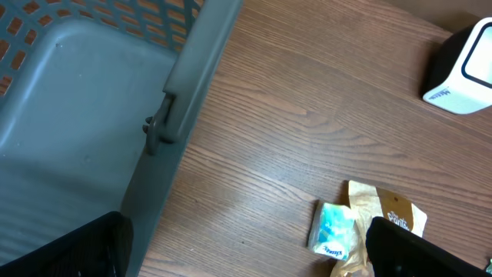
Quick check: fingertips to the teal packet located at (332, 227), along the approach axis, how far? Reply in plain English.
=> The approach-axis offset between the TCP and the teal packet located at (332, 227) is 19 centimetres.
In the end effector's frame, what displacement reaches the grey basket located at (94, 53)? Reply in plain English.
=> For the jaws to reach the grey basket, they need to travel 21 centimetres to the left, 3 centimetres up and 29 centimetres forward.
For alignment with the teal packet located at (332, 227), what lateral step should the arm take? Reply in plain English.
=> For the fingers to line up with the teal packet located at (332, 227), the hand should shift 12 centimetres to the right.
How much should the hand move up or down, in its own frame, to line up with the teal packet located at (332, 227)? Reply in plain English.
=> The gripper's vertical error to the teal packet located at (332, 227), expressed in its own frame, is 19 centimetres down.
